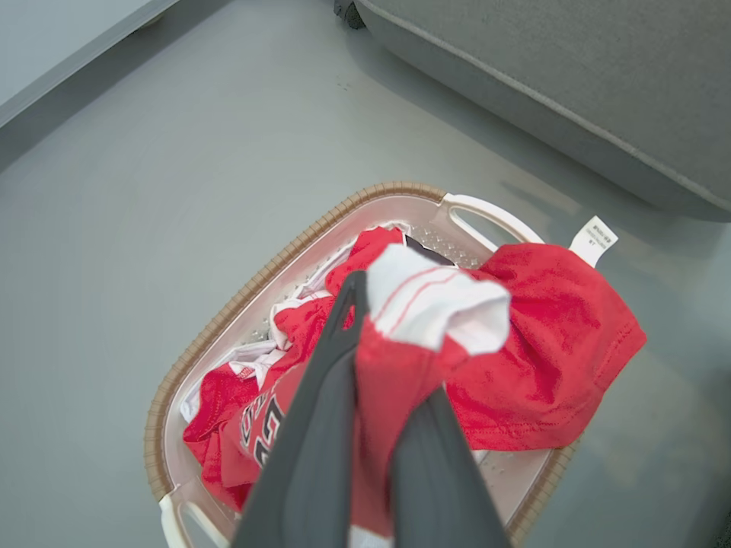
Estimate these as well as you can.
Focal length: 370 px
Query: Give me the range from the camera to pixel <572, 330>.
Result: Approximately 9.9 inches.
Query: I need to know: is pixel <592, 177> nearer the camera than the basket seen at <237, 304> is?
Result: Nope.
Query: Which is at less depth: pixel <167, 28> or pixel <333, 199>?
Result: Pixel <333, 199>.
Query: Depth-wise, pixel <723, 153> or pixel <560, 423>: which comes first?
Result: Pixel <560, 423>.
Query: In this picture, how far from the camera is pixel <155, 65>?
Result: Approximately 20.9 inches.
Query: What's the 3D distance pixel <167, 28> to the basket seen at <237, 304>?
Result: Approximately 21.4 inches.
